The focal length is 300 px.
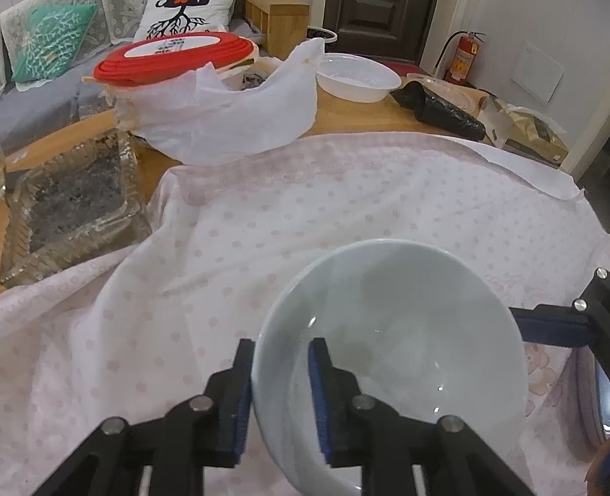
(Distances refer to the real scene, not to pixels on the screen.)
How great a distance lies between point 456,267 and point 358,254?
48 mm

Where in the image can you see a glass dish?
(77, 205)

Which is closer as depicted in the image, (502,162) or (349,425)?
(349,425)

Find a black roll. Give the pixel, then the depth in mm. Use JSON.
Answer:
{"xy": [442, 109], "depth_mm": 351}

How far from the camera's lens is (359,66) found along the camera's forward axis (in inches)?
16.53

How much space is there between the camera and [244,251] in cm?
22.3

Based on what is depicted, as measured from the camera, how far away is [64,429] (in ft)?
0.404

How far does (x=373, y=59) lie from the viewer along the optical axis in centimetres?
172.8

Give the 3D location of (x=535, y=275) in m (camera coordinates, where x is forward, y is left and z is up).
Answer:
(0.248, -0.253, -0.023)

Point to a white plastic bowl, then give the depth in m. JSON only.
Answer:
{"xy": [356, 78], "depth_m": 0.429}

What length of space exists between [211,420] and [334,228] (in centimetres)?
19.4

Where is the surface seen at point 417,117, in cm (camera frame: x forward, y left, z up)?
(38.0, -16.6, 19.2)

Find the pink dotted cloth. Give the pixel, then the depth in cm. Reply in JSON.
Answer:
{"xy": [284, 215], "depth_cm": 24.9}

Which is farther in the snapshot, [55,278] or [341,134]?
[341,134]

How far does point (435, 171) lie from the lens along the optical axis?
0.312m

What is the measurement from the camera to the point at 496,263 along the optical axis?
0.249 meters

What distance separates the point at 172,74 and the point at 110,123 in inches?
8.22

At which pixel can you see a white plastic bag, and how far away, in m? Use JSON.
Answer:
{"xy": [243, 120], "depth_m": 0.226}

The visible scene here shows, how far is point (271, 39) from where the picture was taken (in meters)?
0.720

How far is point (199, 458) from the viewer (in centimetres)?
5.7

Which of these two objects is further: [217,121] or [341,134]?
[341,134]

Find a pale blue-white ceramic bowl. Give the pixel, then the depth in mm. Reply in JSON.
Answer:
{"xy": [399, 354], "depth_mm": 145}

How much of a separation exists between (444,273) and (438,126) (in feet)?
1.108
